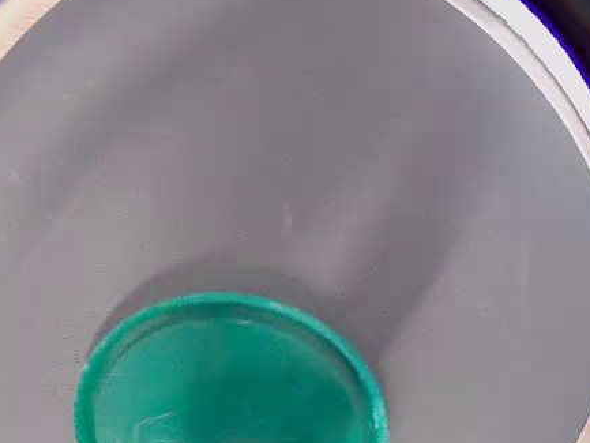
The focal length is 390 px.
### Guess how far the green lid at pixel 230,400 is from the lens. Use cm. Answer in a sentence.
From the viewpoint of this photo, the green lid at pixel 230,400 is 8.7 centimeters away.

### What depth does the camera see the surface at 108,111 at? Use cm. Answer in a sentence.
In camera coordinates, the surface at 108,111 has a depth of 9.7 centimeters.

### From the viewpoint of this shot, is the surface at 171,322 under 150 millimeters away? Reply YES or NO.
YES

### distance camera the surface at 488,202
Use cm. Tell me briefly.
The surface at 488,202 sits 10.4 centimeters from the camera.

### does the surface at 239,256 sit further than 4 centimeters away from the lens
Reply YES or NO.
YES

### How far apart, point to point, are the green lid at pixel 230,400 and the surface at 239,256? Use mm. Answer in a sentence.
Measured in 3D, the distance from the green lid at pixel 230,400 to the surface at 239,256 is 36 millimeters.

